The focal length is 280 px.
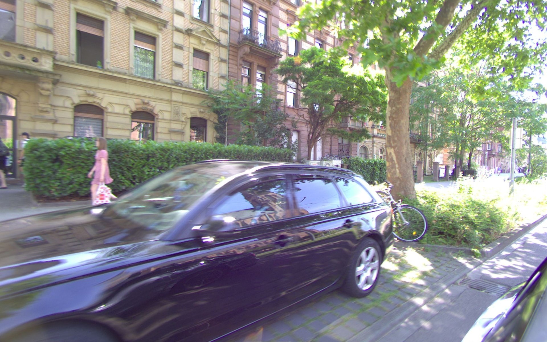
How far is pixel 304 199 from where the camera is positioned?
467cm

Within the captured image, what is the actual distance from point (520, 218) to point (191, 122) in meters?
14.8

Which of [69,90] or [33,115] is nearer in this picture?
[33,115]

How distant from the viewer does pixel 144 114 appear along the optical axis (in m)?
14.6

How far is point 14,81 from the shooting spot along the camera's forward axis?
433 inches

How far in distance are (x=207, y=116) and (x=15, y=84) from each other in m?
8.39

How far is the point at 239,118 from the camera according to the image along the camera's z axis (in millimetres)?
14733

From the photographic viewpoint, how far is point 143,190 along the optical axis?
2787 mm

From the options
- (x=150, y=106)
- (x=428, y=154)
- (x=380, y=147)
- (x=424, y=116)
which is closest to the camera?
(x=150, y=106)

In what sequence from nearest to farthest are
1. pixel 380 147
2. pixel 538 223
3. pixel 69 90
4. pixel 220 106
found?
pixel 538 223 < pixel 69 90 < pixel 220 106 < pixel 380 147

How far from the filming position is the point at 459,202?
6226 millimetres

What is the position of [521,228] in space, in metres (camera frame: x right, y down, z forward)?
(5.72, 1.34, 6.43)

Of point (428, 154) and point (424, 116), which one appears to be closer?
point (424, 116)

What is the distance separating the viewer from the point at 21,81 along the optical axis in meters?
11.1

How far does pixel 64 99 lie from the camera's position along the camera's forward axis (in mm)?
12116

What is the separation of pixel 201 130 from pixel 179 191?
16957 mm

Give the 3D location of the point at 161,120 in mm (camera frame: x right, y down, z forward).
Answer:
(-5693, -2384, 14919)

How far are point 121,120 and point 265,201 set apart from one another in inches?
475

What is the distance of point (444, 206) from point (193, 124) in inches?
537

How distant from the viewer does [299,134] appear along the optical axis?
72.6ft

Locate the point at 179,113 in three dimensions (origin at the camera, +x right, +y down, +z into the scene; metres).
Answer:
(-4.92, -2.82, 15.38)

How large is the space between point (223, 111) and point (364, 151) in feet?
58.7

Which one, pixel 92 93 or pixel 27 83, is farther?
pixel 92 93
